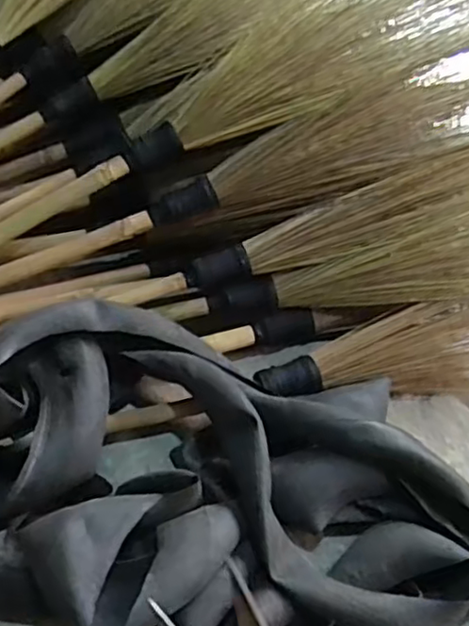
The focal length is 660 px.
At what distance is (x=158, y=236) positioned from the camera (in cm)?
121.8

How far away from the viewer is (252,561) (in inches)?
30.74

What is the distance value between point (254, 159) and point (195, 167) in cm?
13.1

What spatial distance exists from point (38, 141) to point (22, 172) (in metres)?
0.071

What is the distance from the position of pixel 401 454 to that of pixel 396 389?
0.797 ft

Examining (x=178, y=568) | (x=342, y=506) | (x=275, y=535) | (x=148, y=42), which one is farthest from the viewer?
(x=148, y=42)

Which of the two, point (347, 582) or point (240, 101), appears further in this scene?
point (240, 101)

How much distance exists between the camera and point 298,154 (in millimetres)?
1088

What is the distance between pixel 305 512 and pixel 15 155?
0.932m

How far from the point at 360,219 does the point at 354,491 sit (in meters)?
0.476

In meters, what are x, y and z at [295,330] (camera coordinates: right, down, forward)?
(0.106, 0.031, 1.164)

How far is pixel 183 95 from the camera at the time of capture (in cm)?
117.9

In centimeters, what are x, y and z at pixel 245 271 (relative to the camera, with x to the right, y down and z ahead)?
(1.8, -6.8, 111.8)

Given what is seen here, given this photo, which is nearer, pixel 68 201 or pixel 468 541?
pixel 468 541

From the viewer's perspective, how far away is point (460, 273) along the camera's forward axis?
120.8cm

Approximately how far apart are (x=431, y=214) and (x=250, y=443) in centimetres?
57.6

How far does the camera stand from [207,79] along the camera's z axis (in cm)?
115.7

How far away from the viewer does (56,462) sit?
84.6cm

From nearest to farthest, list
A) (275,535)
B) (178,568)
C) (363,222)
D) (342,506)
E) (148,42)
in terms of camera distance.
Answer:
(178,568) < (275,535) < (342,506) < (363,222) < (148,42)

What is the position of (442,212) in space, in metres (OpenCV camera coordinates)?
(0.362, -0.174, 1.181)

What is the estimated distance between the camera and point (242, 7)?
48.88 inches

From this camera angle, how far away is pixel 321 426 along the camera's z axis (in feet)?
2.928
